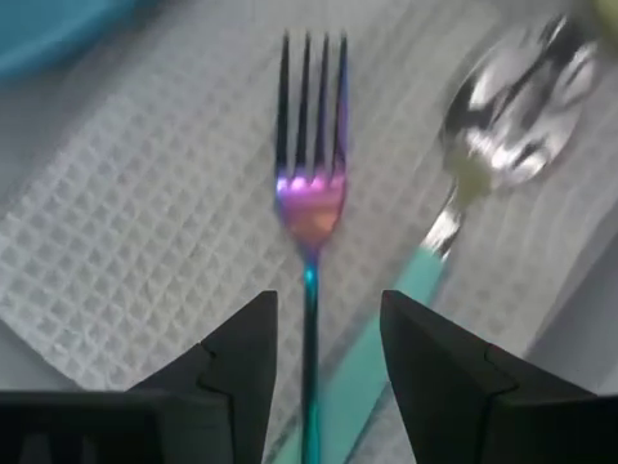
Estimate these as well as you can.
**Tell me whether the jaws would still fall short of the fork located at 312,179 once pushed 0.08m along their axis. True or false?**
False.

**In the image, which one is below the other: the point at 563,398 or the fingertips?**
The point at 563,398.

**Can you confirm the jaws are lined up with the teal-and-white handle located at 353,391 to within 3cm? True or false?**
False.

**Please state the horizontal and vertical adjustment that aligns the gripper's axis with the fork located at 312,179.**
3mm left; 24mm up.

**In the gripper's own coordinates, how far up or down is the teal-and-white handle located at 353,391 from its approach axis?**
39mm down.

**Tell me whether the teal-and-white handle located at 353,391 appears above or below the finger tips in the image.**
Below.

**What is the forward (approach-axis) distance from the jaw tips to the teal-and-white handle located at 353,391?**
~13mm.

